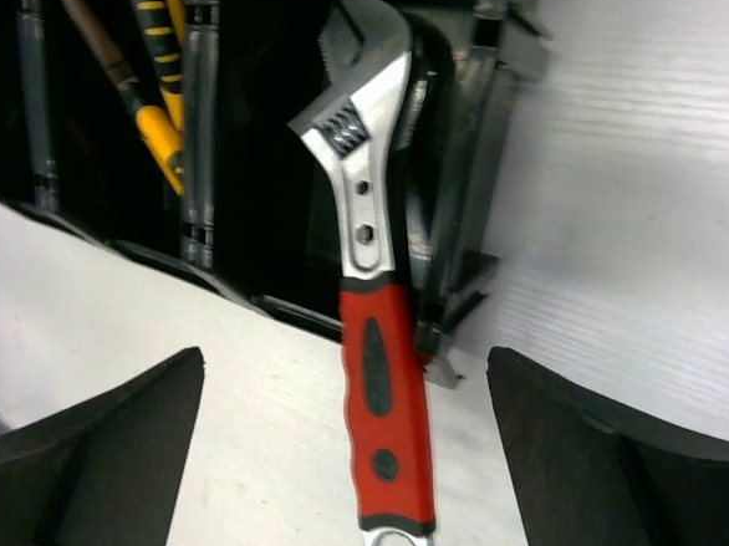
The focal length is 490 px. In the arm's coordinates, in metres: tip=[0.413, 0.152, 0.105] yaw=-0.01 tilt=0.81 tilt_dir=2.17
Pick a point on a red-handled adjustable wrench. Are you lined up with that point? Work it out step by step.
Red-handled adjustable wrench: pixel (387, 393)
Where the gripper would land, going straight down: (415, 317)
Offset right in the picture ≈ -0.007 m
Offset up in the picture ≈ -0.030 m
Picture right, in the arm's axes = (cos(yaw), sin(yaw)) = (cos(-0.01), sin(-0.01)) = (1.000, -0.010)
Picture up, in the arm's axes = (-sin(yaw), cos(yaw)) = (0.010, 1.000)
Move = offset right × picture right + offset up × picture up = -0.007 × (1.000, -0.010) + (-0.030) × (0.010, 1.000) = (-0.007, -0.030) m
Target = tip + move = (0.413, 0.152) + (-0.007, -0.030) = (0.406, 0.122) m
Distance to move = √((-0.007)² + (-0.030)²) = 0.031 m
Lined up (within 0.02 m)? 0.031 ≥ 0.02, so no
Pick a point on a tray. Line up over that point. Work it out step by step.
Tray: pixel (470, 274)
Where the gripper would land, going straight down: (415, 317)
Offset right in the picture ≈ 0.019 m
Offset up in the picture ≈ 0.018 m
Picture right, in the arm's axes = (cos(yaw), sin(yaw)) = (cos(-0.01), sin(-0.01)) = (1.000, -0.010)
Picture up, in the arm's axes = (-sin(yaw), cos(yaw)) = (0.010, 1.000)
Move = offset right × picture right + offset up × picture up = 0.019 × (1.000, -0.010) + 0.018 × (0.010, 1.000) = (0.019, 0.018) m
Target = tip + move = (0.413, 0.152) + (0.019, 0.018) = (0.432, 0.170) m
Distance to move = √(0.019² + 0.018²) = 0.026 m
Already lined up (within 0.02 m)? 0.026 ≥ 0.02, so no
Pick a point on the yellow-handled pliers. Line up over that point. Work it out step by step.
Yellow-handled pliers: pixel (163, 133)
Where the gripper would land, going straight down: (415, 317)
Offset right in the picture ≈ -0.135 m
Offset up in the picture ≈ 0.078 m
Picture right, in the arm's axes = (cos(yaw), sin(yaw)) = (cos(-0.01), sin(-0.01)) = (1.000, -0.010)
Picture up, in the arm's axes = (-sin(yaw), cos(yaw)) = (0.010, 1.000)
Move = offset right × picture right + offset up × picture up = -0.135 × (1.000, -0.010) + 0.078 × (0.010, 1.000) = (-0.134, 0.079) m
Target = tip + move = (0.413, 0.152) + (-0.134, 0.079) = (0.279, 0.231) m
Distance to move = √((-0.134)² + 0.079²) = 0.156 m
Already lined up (within 0.02 m)? 0.156 ≥ 0.02, so no
